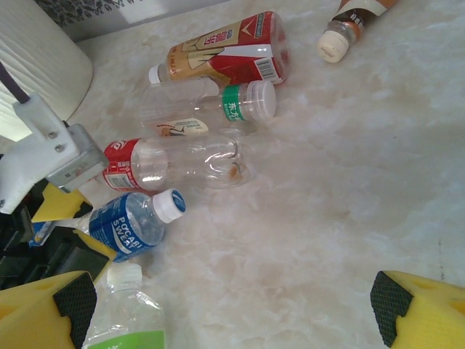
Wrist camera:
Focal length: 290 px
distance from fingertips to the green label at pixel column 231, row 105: 0.234 m
